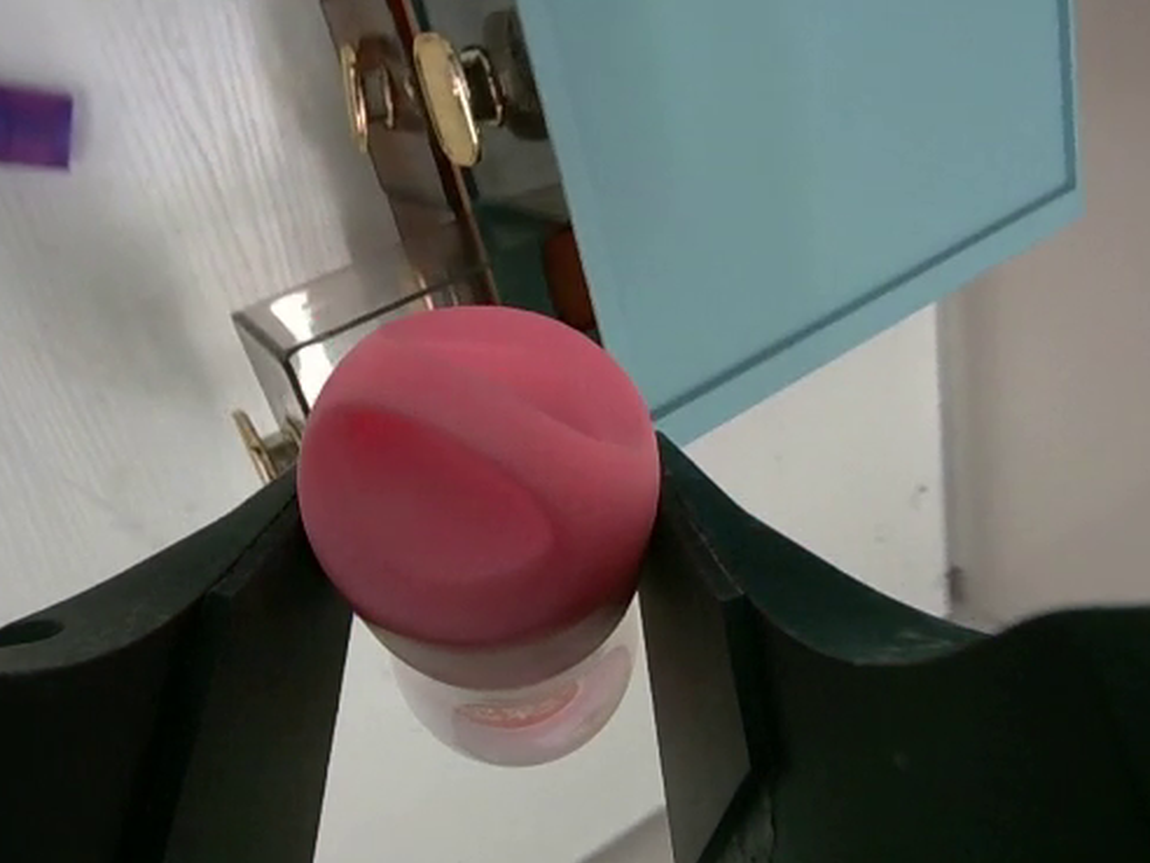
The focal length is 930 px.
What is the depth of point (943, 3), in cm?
31.0
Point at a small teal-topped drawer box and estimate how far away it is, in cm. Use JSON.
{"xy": [730, 113], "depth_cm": 27.7}
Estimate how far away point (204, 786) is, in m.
0.07
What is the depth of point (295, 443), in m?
0.26
